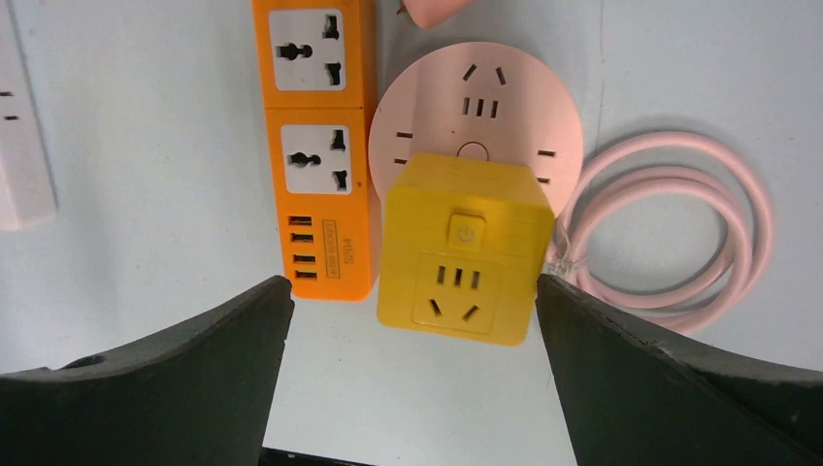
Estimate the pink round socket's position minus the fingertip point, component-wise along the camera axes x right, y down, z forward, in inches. 1.3, -3.4, 1.4
